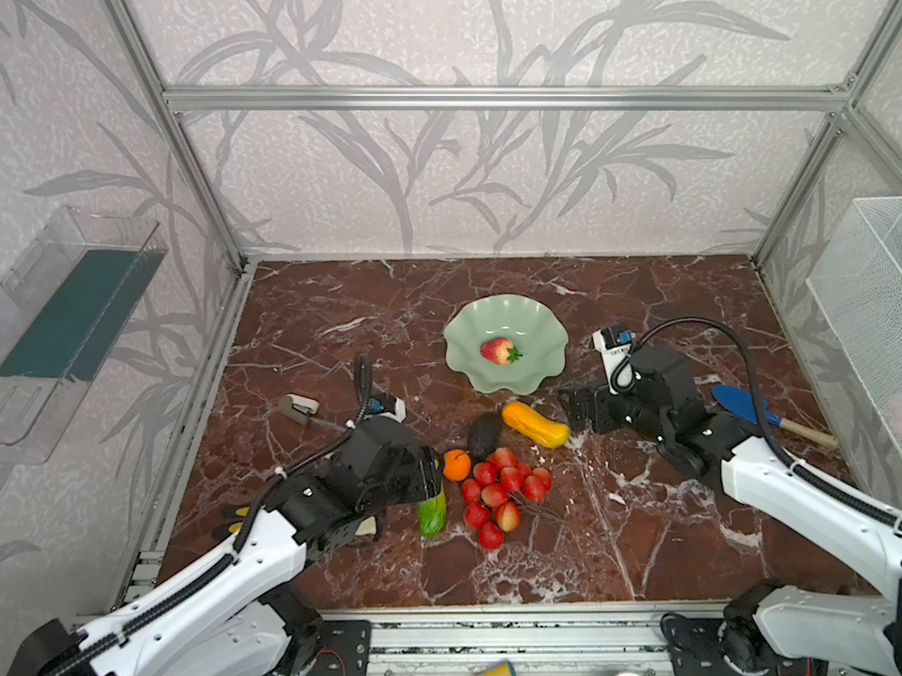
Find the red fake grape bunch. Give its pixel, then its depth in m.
(498, 487), 0.838 m
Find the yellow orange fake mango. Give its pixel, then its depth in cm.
(552, 435), 92.4 cm
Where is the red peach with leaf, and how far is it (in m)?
(501, 352), 1.030 m
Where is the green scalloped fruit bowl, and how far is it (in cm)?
(533, 329), 108.3 cm
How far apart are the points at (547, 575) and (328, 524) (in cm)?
40.6
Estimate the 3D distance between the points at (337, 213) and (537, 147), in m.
0.448
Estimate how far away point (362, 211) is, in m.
1.186
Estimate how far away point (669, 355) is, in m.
0.662
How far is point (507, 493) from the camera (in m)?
0.841
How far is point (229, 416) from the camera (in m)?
0.991
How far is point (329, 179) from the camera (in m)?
1.115
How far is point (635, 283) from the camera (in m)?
1.202
